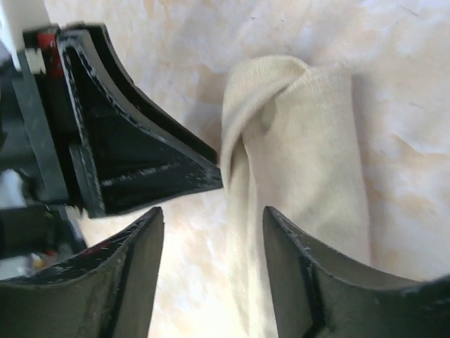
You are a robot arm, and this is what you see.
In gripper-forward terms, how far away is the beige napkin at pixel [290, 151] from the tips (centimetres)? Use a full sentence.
The forward offset of the beige napkin at pixel [290, 151] from the gripper's fingertips along the gripper's axis is 5.5 cm.

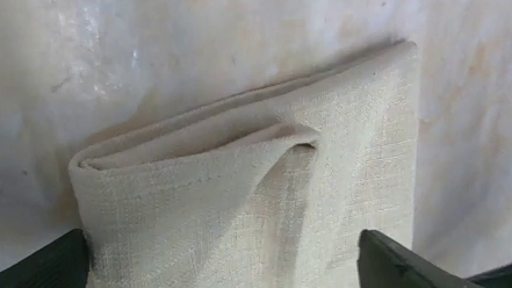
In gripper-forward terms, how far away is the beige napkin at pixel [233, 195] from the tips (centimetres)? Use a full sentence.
The forward offset of the beige napkin at pixel [233, 195] from the gripper's fingertips along the gripper's axis is 1.7 cm.

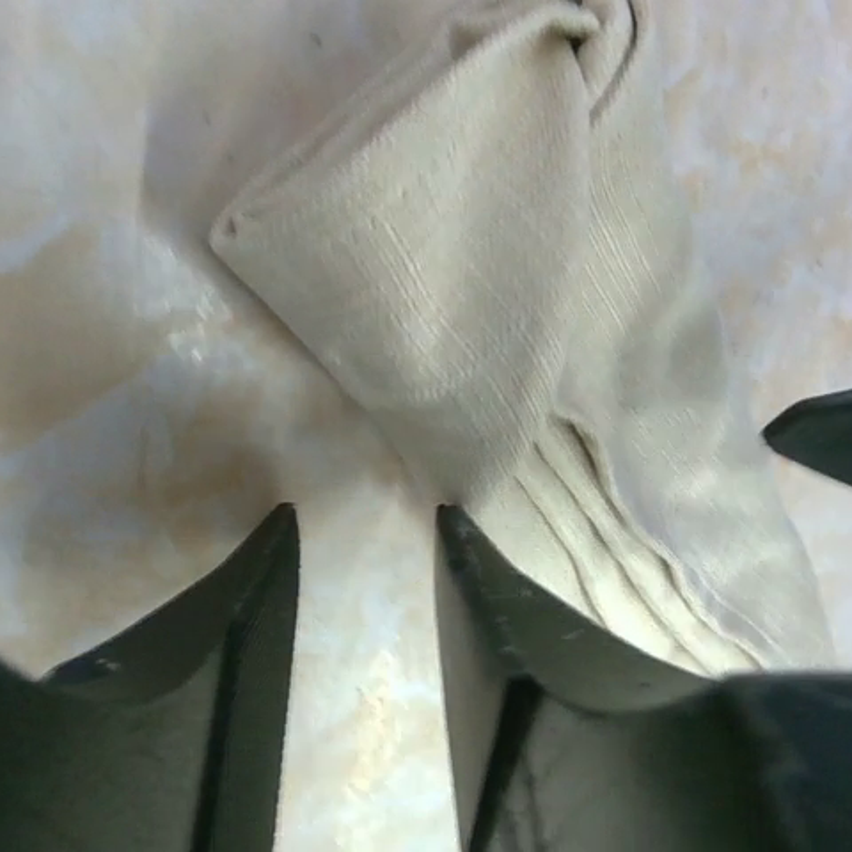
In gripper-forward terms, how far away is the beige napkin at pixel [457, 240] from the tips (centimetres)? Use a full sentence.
The forward offset of the beige napkin at pixel [457, 240] from the gripper's fingertips along the gripper's axis is 3.6 cm.

